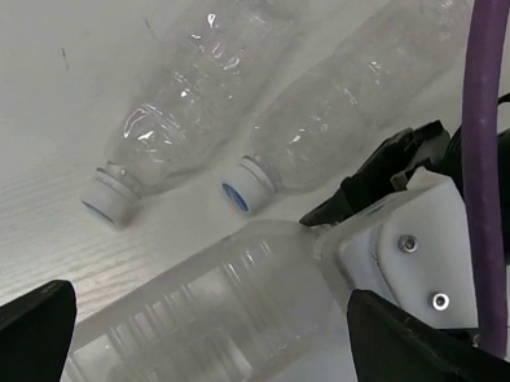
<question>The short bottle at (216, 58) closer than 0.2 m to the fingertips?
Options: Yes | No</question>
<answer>No</answer>
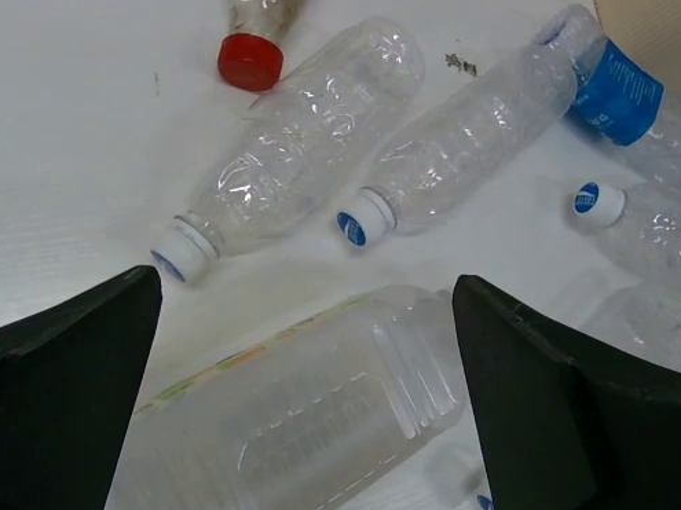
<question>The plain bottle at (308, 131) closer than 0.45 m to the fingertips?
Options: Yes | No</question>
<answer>Yes</answer>
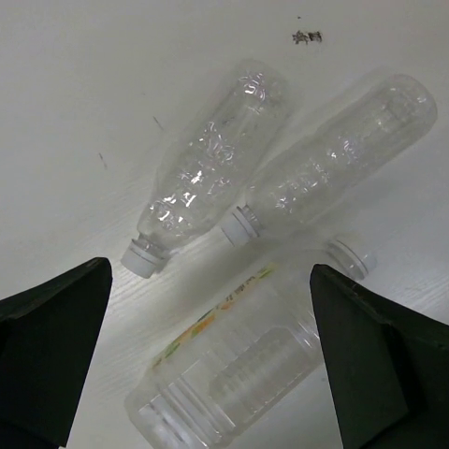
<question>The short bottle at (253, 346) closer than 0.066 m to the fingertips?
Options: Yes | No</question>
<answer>No</answer>
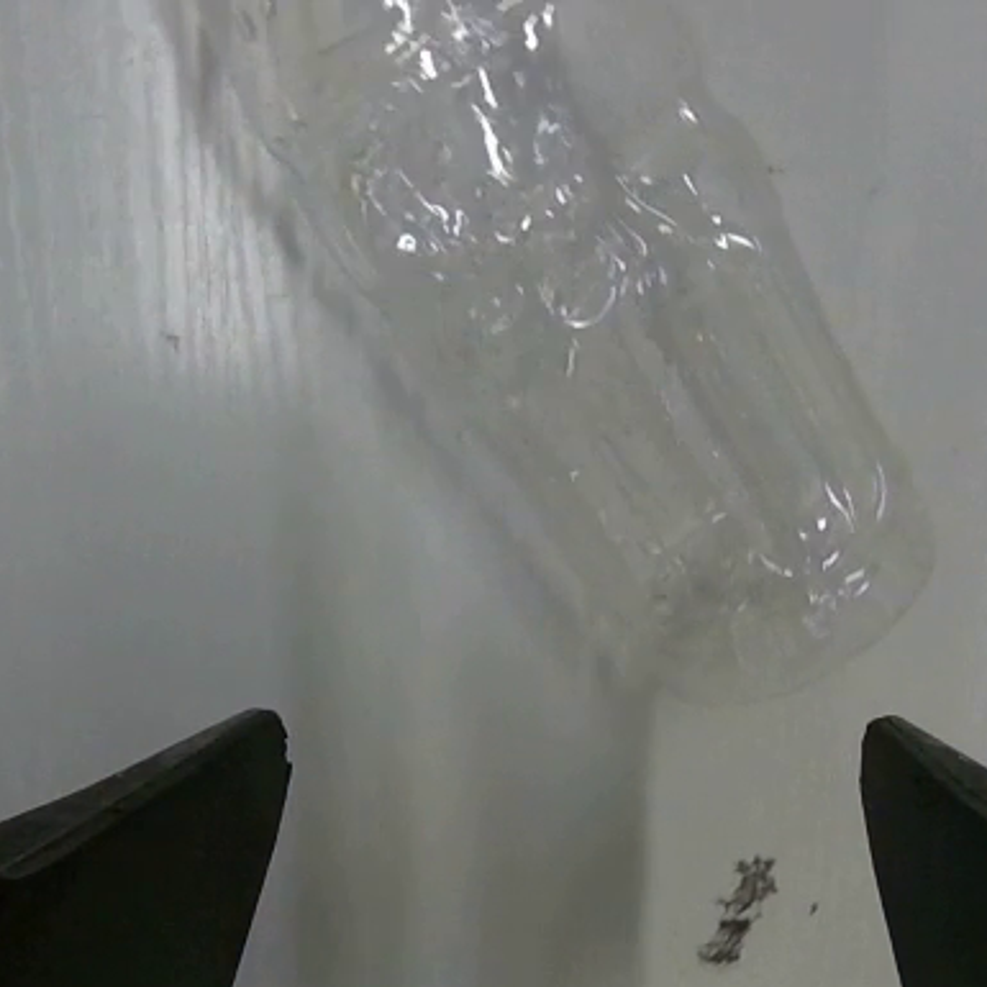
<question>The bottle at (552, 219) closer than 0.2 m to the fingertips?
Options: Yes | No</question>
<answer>Yes</answer>
